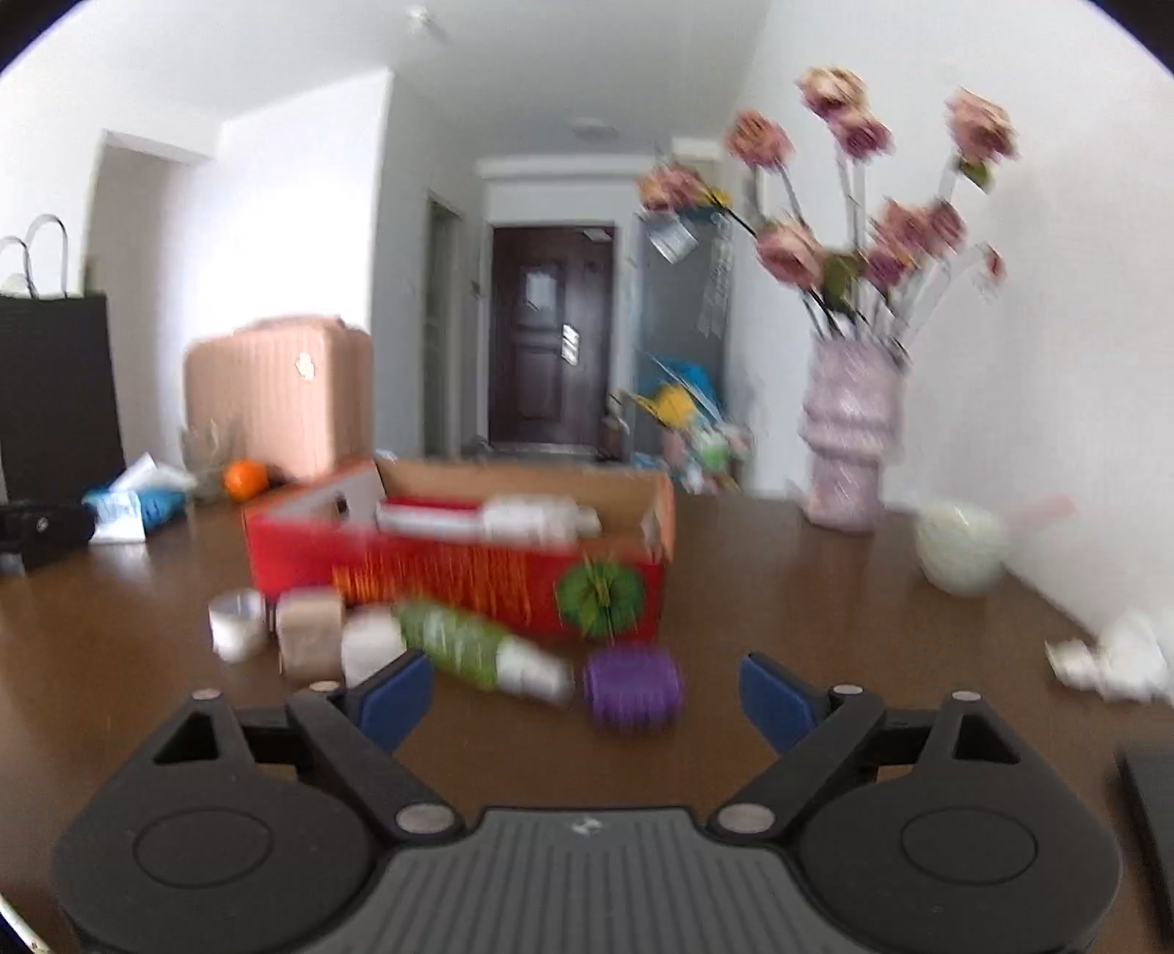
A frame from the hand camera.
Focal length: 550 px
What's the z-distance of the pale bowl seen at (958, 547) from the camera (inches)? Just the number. 17.2
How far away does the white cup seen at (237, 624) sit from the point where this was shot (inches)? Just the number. 11.9
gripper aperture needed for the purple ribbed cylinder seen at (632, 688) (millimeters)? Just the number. 55
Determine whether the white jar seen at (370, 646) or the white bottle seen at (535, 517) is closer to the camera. white jar
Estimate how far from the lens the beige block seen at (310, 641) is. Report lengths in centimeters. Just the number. 29.5
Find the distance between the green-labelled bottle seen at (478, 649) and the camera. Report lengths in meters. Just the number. 0.302
